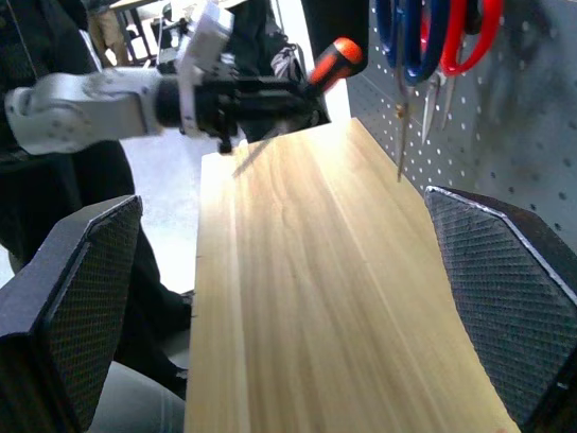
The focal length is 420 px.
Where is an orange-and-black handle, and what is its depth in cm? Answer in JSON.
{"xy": [343, 56], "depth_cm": 34.9}
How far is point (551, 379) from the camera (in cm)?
6.2
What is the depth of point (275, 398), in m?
0.336
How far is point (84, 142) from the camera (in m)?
0.381
